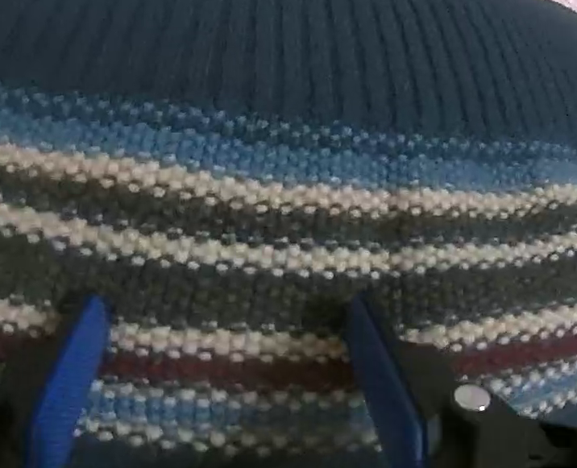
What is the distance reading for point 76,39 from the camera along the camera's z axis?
0.126m

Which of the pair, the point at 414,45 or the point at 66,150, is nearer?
the point at 66,150

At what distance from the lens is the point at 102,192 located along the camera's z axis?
0.384 feet

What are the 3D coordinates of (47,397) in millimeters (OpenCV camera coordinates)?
(-41, 30, 76)

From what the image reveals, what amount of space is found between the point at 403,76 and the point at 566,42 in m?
0.104

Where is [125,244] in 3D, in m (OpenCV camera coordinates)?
(-0.039, 0.003, 0.115)

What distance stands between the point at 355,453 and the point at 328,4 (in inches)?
5.40

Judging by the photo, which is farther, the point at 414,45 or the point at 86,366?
the point at 414,45

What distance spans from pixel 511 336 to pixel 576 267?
0.038 m

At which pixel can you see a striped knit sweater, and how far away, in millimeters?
(191, 201), 122 millimeters

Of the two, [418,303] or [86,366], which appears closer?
[86,366]

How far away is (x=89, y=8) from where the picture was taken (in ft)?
0.429

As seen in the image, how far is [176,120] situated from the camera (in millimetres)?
126

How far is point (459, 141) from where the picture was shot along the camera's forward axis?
0.486 ft

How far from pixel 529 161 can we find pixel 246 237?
0.101m

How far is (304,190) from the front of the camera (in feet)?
0.429

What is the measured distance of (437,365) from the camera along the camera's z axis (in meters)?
0.093

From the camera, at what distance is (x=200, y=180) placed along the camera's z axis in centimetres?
12.4
